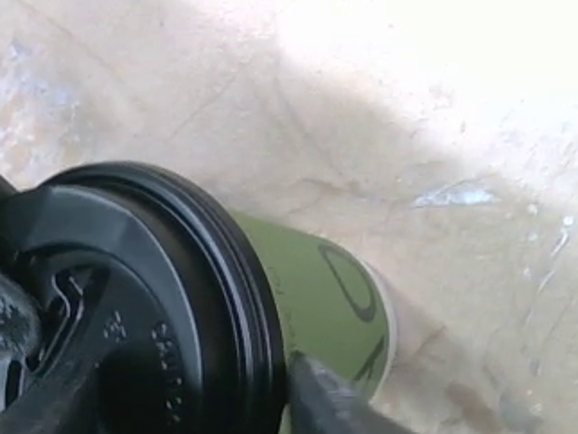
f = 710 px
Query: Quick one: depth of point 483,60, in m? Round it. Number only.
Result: 0.22
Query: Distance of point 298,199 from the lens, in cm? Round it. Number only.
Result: 25
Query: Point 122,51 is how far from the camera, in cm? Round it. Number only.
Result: 30
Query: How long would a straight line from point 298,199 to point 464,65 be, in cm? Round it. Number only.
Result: 7
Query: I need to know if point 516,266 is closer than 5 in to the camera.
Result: no
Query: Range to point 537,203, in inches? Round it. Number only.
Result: 8
